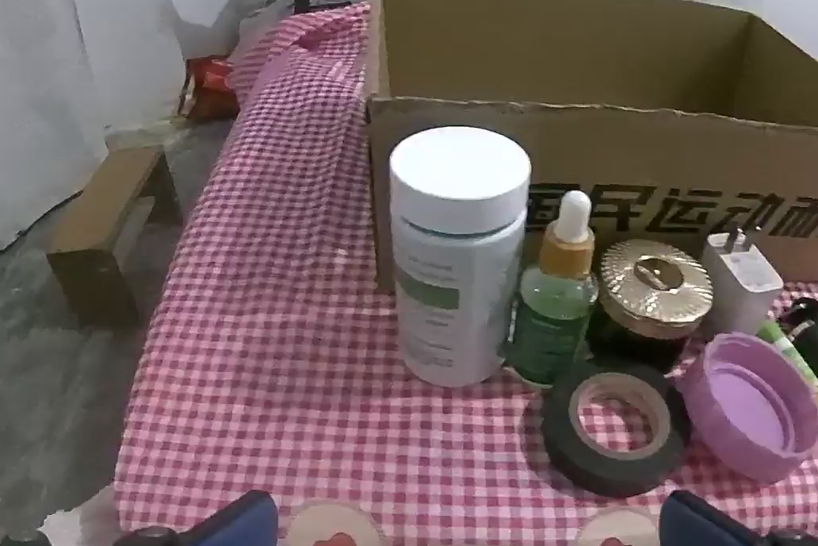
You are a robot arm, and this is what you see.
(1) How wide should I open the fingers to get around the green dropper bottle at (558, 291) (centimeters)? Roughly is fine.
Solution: 3 cm
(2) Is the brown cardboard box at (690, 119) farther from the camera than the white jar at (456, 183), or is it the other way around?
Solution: the brown cardboard box
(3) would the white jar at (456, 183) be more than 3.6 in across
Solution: no
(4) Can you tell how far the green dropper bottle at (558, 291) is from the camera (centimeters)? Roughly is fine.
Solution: 23 cm
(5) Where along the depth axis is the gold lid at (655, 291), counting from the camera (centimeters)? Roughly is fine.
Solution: 26 cm
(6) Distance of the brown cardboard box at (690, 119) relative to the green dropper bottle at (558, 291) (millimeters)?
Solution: 100 mm
